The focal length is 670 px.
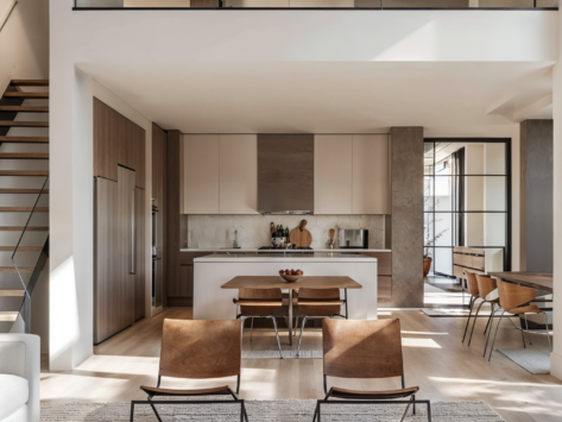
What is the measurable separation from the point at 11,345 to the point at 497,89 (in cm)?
524

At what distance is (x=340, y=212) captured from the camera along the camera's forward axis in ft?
34.3

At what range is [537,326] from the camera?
26.1 feet

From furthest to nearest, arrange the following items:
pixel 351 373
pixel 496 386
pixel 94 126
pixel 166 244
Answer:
pixel 166 244 → pixel 94 126 → pixel 496 386 → pixel 351 373

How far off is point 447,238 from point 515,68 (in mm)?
5703

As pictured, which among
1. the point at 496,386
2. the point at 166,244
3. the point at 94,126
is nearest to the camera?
the point at 496,386

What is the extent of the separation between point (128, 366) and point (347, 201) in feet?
17.5

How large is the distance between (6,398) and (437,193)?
27.1 ft

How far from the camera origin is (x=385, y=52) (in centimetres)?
559

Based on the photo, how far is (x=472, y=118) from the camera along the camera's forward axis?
8.94 m

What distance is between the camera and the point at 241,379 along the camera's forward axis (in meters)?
5.42

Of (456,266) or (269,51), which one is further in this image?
(456,266)

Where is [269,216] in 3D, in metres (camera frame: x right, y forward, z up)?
(-0.19, 10.81, -0.10)

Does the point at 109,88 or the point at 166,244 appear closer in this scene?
the point at 109,88

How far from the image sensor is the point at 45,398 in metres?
4.90

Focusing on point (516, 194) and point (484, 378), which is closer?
point (484, 378)

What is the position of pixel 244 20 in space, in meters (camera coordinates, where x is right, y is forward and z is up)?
(-0.31, 5.63, 1.61)

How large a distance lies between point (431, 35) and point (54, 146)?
3.35 m

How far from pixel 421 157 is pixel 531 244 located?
6.51ft

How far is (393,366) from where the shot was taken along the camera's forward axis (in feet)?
13.7

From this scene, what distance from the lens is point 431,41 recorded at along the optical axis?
5.60 meters

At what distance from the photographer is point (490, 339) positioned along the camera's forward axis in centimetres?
733

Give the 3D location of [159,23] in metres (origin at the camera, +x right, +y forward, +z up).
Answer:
(-1.02, 5.63, 1.58)
